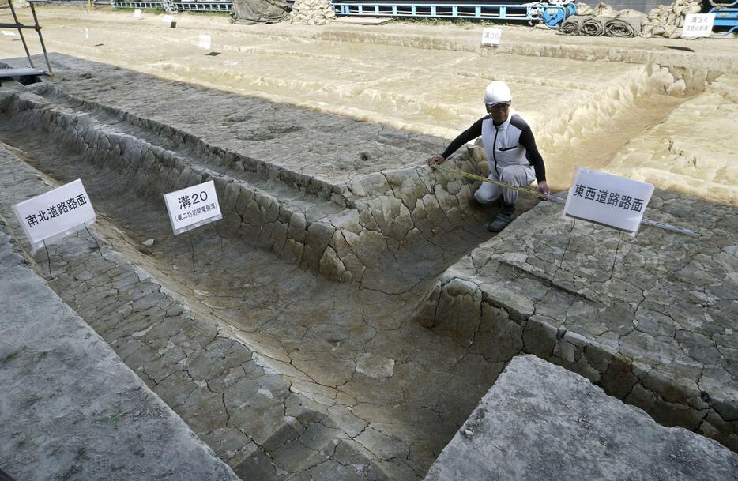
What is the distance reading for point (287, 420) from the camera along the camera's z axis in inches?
95.7

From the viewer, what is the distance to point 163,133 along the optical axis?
20.3 feet

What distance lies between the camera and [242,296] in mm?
3992

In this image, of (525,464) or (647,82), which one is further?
(647,82)

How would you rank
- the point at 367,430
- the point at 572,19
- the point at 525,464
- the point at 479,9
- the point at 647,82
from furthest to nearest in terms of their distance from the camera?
the point at 479,9
the point at 572,19
the point at 647,82
the point at 367,430
the point at 525,464

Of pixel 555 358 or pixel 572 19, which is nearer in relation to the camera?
pixel 555 358

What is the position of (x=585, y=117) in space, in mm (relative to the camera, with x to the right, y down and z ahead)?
(2879, -1642, 6676)

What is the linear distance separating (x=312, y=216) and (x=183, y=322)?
1.40 m

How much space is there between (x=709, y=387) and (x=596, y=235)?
1368mm

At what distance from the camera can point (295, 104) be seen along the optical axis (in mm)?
6824

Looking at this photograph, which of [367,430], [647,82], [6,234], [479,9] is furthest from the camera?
[479,9]

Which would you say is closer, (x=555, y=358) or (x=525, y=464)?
(x=525, y=464)

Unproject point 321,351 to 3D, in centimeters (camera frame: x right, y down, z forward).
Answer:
(-32, 75, 339)

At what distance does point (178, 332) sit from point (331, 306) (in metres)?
1.14

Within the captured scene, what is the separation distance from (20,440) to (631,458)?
7.05ft

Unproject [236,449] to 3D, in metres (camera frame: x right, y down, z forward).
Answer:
(-0.61, 0.97, 2.31)

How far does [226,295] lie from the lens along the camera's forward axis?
4008 millimetres

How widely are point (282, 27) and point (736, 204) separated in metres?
13.0

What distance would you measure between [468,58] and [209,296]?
25.0ft

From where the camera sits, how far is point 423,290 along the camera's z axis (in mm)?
3820

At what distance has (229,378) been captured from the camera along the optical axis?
2705 mm

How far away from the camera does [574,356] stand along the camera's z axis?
270 centimetres

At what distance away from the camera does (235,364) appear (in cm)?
279
